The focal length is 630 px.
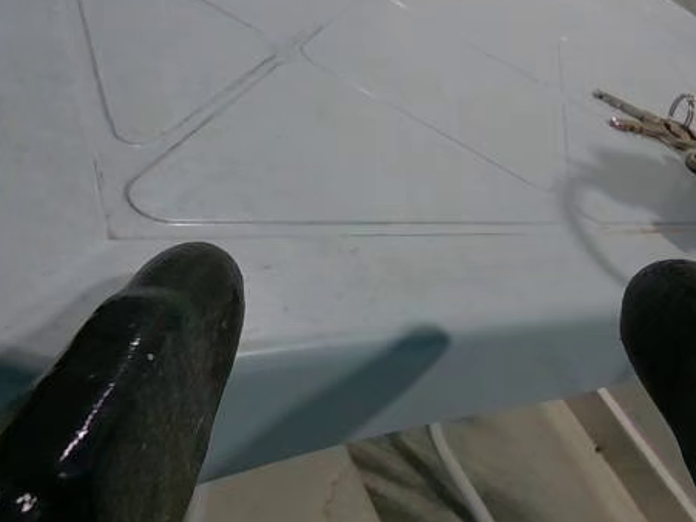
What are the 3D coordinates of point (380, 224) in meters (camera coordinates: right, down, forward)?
(0.009, -0.009, 0.163)

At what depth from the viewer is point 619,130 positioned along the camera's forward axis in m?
0.28

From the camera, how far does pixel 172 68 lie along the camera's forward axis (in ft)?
0.61

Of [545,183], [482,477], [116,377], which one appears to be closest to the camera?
[116,377]

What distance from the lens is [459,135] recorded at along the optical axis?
8.62 inches

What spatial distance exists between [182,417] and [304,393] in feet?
0.18

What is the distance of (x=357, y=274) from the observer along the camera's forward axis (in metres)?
0.15

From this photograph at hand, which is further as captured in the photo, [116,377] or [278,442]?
[278,442]

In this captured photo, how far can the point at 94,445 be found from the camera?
0.198 feet

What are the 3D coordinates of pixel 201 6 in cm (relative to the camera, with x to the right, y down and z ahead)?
(-5.3, -9.2, 22.4)

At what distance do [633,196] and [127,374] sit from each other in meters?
0.21

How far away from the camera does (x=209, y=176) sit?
15.3 centimetres

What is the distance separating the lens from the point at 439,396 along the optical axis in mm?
157

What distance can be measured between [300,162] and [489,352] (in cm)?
7.1

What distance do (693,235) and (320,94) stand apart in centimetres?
14.8

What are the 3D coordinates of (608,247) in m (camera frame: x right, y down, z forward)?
(0.085, -0.004, 0.196)

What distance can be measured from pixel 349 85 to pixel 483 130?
0.175 ft

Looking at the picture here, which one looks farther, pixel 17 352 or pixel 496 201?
pixel 496 201

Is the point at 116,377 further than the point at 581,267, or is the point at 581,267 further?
the point at 581,267

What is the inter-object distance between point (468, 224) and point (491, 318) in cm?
3.7

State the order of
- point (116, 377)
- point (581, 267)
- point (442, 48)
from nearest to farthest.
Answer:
point (116, 377) < point (581, 267) < point (442, 48)

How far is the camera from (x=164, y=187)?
0.14 m

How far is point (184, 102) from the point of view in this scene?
0.17 metres
